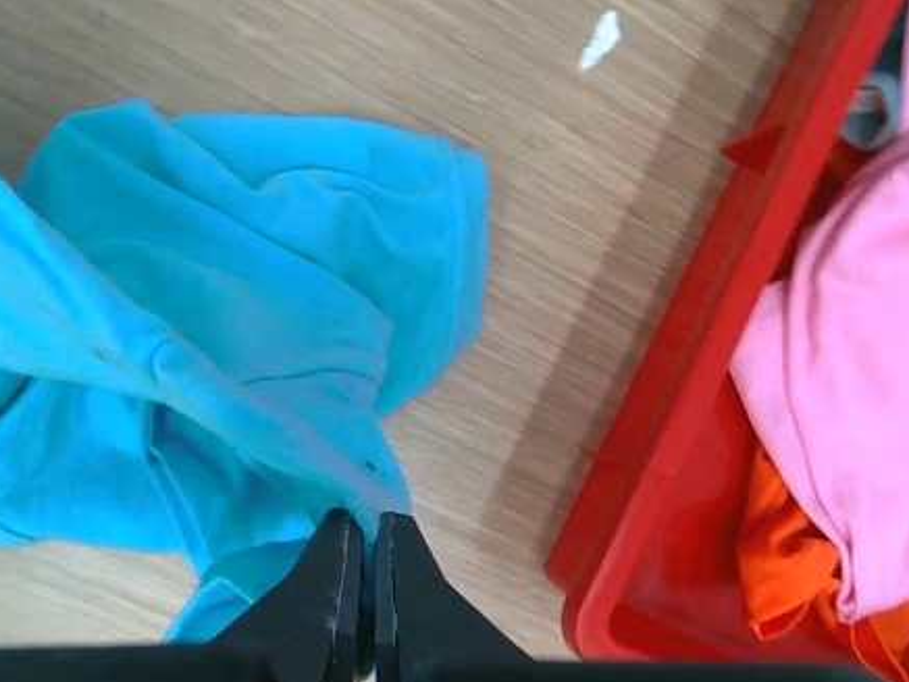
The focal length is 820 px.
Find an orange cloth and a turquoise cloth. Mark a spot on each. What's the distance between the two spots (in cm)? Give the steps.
Orange cloth: at (787, 556), depth ≈ 34.4 cm
Turquoise cloth: at (250, 275), depth ≈ 30.2 cm
Difference across the image ≈ 24.7 cm
Depth difference = 34.4 - 30.2 = 4.2 cm
Distance = √(difference across the image² + depth difference²) = √(24.7² + 4.2²) = 25.1 cm
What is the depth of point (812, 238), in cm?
34.0
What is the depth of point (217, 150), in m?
0.31
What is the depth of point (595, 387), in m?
0.36
